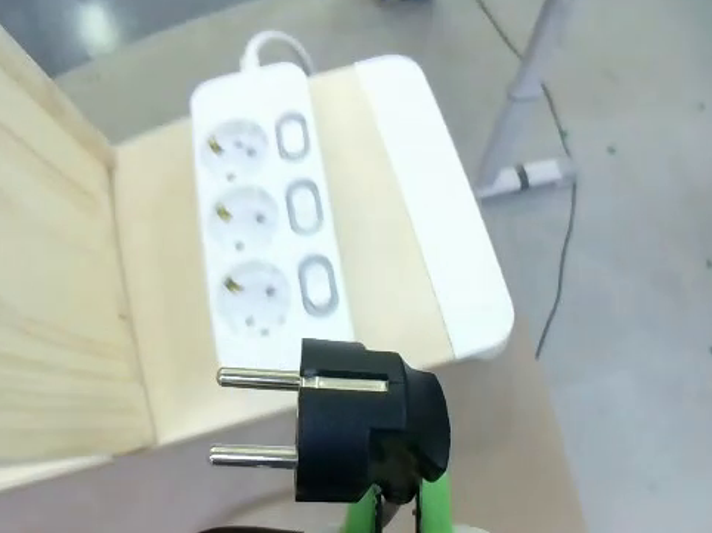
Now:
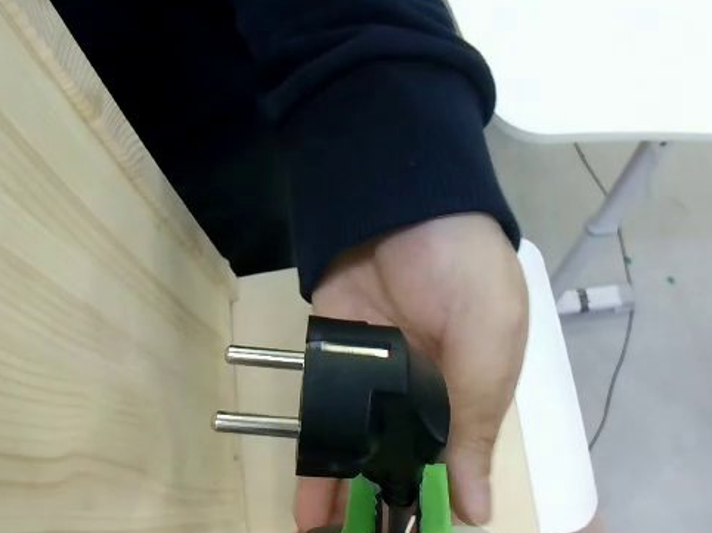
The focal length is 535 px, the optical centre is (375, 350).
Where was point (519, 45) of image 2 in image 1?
out of view
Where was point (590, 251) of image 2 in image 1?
[518, 123]
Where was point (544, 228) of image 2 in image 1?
[474, 111]
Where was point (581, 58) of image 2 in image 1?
out of view
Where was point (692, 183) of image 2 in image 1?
[623, 56]
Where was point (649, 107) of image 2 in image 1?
out of view
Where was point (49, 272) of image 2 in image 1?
out of view
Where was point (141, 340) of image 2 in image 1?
out of view
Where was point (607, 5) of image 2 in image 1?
out of view
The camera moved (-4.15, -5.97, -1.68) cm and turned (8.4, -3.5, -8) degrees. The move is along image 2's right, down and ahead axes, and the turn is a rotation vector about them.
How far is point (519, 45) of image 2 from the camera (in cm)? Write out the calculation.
Same point in image 1: out of view, so can't triangulate
Depth by eye ≈ 48.4 cm
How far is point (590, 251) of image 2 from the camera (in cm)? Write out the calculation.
Same point in image 1: (518, 123)
Lens distortion: too large to triangulate
Depth by eye ≈ 96.1 cm
